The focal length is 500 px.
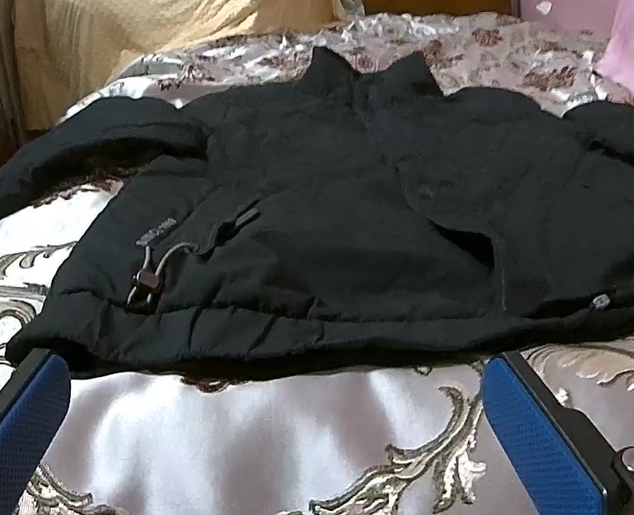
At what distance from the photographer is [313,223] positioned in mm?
295

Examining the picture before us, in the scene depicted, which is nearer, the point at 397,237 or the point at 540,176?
the point at 397,237

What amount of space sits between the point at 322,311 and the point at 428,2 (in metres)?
1.97

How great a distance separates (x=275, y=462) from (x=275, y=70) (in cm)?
93.1

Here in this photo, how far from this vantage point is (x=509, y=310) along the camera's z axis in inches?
8.87

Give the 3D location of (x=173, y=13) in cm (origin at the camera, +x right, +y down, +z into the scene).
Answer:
(-42.9, -73.7, 133.1)

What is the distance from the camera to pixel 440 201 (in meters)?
0.43

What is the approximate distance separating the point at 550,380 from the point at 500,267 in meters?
0.10

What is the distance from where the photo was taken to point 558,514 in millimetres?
75

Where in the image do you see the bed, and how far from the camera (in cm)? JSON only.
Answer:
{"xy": [205, 499], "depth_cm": 13.9}

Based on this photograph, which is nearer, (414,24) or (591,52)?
(591,52)

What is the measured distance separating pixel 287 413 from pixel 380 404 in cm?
3.3

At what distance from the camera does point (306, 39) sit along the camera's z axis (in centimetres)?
146.0

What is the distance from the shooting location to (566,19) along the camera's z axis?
154.0cm

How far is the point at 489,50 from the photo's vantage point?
1197mm

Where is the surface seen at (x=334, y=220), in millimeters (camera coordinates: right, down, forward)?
(11, -22, 300)

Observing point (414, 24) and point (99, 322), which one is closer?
point (99, 322)

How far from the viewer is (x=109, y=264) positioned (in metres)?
0.23
